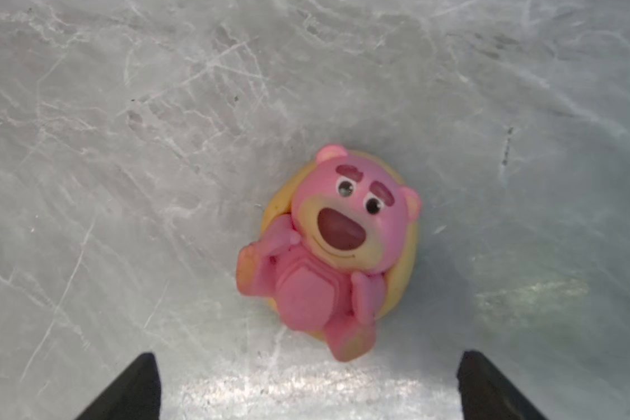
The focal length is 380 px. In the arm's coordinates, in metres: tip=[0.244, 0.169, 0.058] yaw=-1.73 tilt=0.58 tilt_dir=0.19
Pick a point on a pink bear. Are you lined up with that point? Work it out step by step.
Pink bear: at (323, 254)
Spot straight below the gripper: (318, 340)
Gap right in the picture ≈ 0.002 m
Gap up in the picture ≈ 0.024 m
Picture right, in the arm's axes = (cos(yaw), sin(yaw)) = (cos(-1.73), sin(-1.73)) = (-0.159, -0.987)
Picture up, in the arm's axes = (-sin(yaw), cos(yaw)) = (0.987, -0.159)
Move = gap right × picture right + gap up × picture up = 0.002 × (-0.159, -0.987) + 0.024 × (0.987, -0.159) = (0.023, -0.006) m
Target = tip + move = (0.244, 0.169) + (0.023, -0.006) = (0.267, 0.163) m
Distance to move = √(0.023² + (-0.006)²) = 0.024 m
Lined up (within 0.02 m)? 0.024 ≥ 0.02, so no
